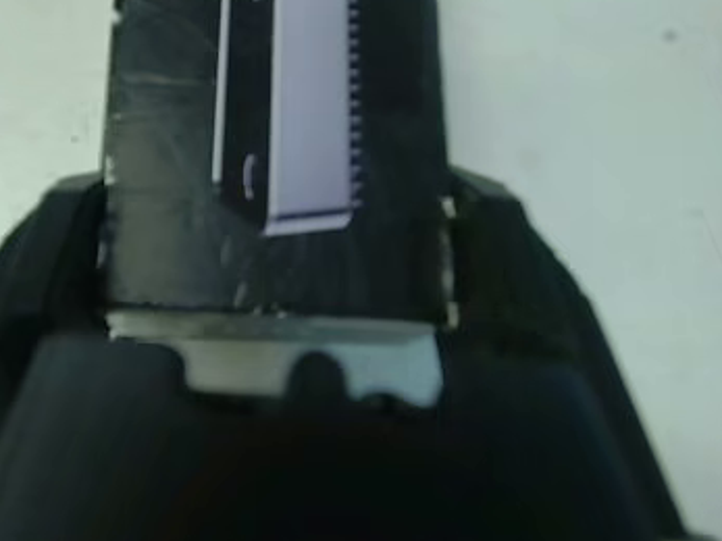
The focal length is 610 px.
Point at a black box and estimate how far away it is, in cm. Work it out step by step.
Location: (277, 146)
Opposite edges: (113, 39), (436, 35)
Size in the image = √((436 − 113)² + (39 − 35)²) = 323 px
Real size ≈ 5.8 cm
Depth = focal length × real size ÷ size in the image = 610 × 5.8 ÷ 323 = 11.0 cm
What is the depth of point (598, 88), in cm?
17.4
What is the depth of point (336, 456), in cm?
5.0
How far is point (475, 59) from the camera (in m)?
0.170
